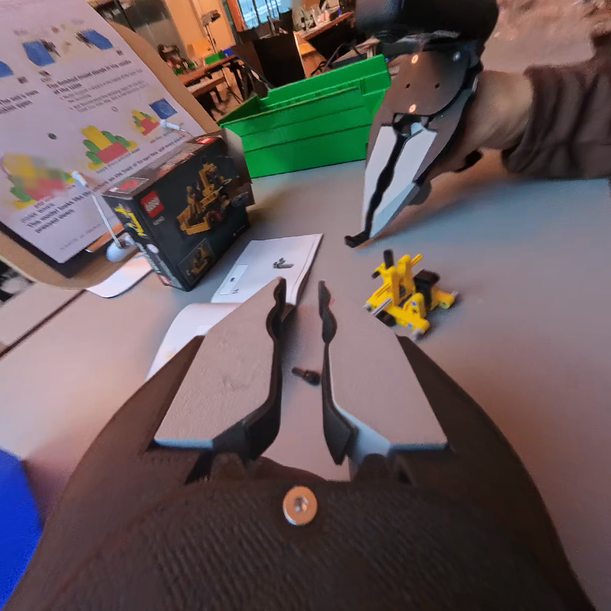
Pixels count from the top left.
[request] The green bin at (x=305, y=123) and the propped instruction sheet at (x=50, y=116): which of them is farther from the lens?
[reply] the green bin
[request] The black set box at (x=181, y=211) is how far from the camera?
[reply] 12.1 in
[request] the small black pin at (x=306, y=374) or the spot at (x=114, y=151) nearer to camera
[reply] the small black pin at (x=306, y=374)
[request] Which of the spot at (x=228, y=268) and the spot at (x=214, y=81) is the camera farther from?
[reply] the spot at (x=214, y=81)
